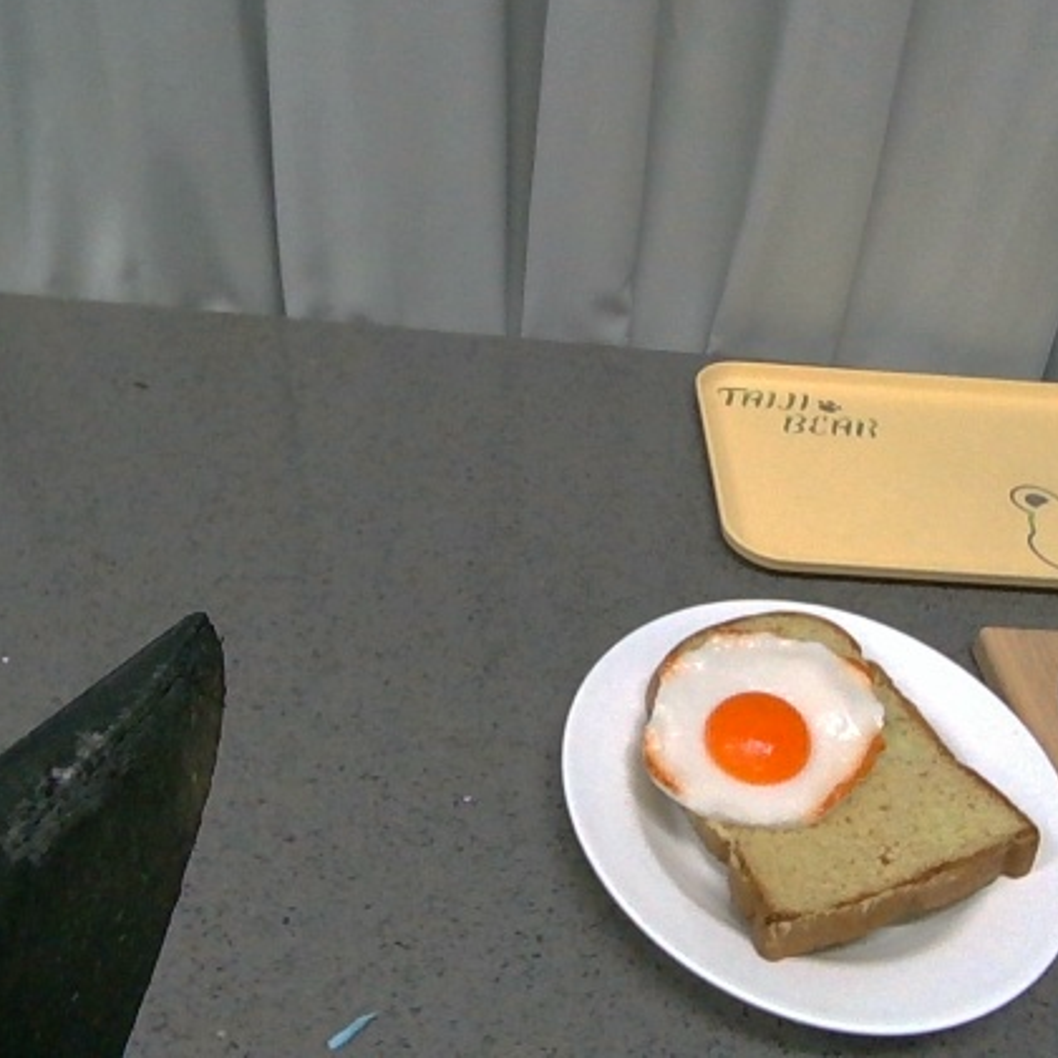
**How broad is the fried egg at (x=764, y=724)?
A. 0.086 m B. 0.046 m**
A

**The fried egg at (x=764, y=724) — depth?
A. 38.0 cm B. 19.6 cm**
A

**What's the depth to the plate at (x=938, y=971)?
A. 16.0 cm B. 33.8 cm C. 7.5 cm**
B

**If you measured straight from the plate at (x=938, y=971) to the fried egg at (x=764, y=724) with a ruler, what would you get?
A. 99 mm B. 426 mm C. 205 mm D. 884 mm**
A

